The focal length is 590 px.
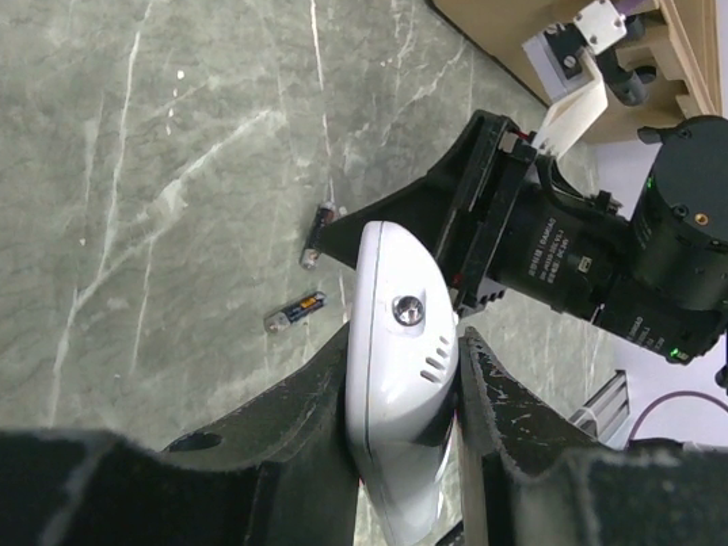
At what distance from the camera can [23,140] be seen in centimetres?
23.9

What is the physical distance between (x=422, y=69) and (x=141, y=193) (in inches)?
10.57

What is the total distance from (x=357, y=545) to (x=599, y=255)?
24.1 cm

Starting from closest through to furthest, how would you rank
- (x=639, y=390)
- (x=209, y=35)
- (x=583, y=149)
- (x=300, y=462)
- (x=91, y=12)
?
(x=300, y=462), (x=91, y=12), (x=209, y=35), (x=583, y=149), (x=639, y=390)

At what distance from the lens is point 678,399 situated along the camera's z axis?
826mm

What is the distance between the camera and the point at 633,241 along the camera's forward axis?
0.236 meters

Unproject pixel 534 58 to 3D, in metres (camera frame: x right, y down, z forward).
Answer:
(0.088, -0.110, 0.290)

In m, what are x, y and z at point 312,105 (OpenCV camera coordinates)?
(-0.030, -0.103, 0.364)

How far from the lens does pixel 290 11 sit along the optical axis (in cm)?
35.3

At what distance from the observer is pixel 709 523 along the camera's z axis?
0.029 meters

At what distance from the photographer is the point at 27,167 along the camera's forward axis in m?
0.240

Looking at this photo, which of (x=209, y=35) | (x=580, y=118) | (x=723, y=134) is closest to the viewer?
(x=723, y=134)

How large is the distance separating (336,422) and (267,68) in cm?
28.0

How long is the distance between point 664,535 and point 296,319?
1.010ft

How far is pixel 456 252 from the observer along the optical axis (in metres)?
0.291

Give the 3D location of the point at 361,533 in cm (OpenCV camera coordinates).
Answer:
(-0.1, 16.6, 37.7)

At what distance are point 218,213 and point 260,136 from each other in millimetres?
54

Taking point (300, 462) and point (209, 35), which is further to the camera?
point (209, 35)

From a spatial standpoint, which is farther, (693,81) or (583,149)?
(583,149)

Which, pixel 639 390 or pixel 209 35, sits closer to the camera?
pixel 209 35

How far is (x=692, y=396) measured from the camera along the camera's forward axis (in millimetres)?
811

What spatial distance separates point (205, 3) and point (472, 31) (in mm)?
273

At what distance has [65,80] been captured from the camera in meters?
0.252
